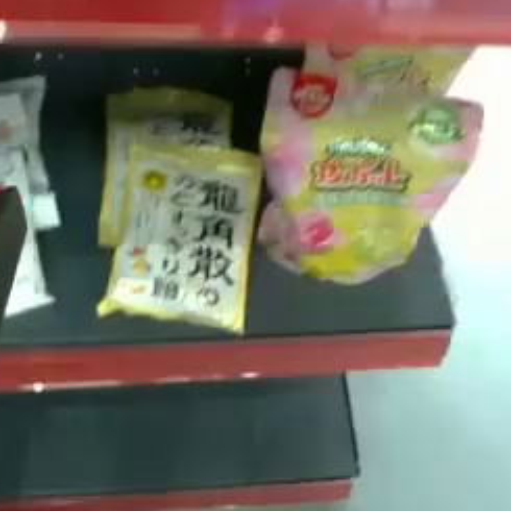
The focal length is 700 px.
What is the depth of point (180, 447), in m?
0.99
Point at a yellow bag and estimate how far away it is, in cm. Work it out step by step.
Location: (195, 184)
Opposite edges: (128, 226), (250, 243)
Size in pixels = √((250 − 128)² + (243 − 226)²) = 123 px
True size ≈ 11.6 cm
Distance = focal length × true size / size in pixels = 700 × 11.6 / 123 = 66.0 cm
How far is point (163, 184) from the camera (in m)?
0.68
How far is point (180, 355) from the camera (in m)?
0.64
